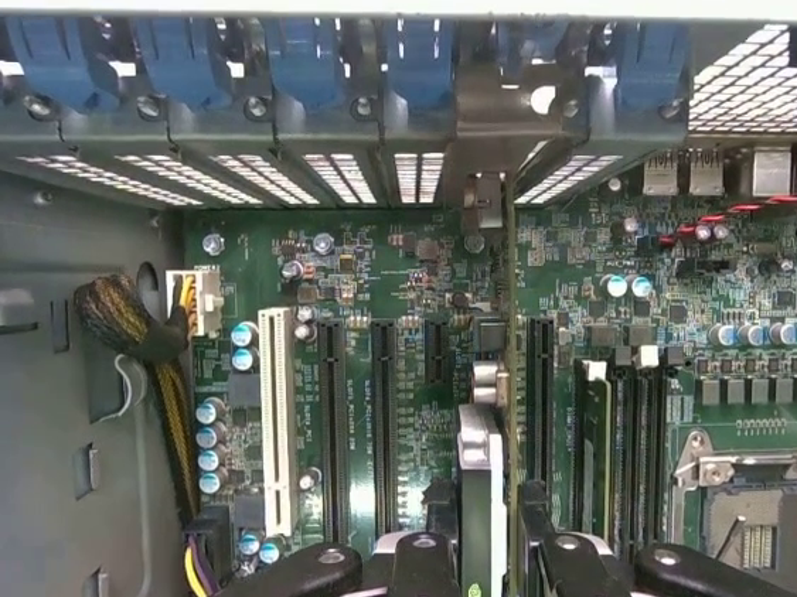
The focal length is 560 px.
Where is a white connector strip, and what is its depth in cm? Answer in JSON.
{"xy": [275, 321], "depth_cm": 20.4}
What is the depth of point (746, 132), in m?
0.184
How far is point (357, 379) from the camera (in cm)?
22.1
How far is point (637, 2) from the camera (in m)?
0.069
